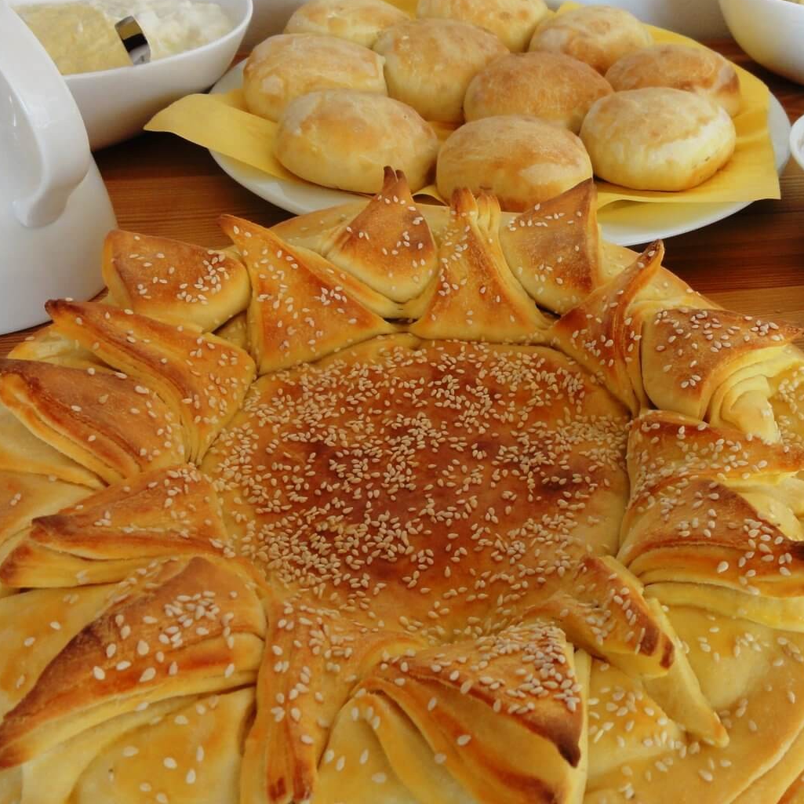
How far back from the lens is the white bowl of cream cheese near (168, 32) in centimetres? 66.6 centimetres.
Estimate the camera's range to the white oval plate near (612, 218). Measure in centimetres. 60.3 centimetres.
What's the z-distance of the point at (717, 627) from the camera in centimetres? 37.5 centimetres.
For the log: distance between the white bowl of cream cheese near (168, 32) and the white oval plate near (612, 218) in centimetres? 28.9 centimetres.
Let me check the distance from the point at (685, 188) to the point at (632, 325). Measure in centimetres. 17.8 centimetres.
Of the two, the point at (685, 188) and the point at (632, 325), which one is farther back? The point at (685, 188).
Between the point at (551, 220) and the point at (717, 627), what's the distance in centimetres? 19.6 centimetres.
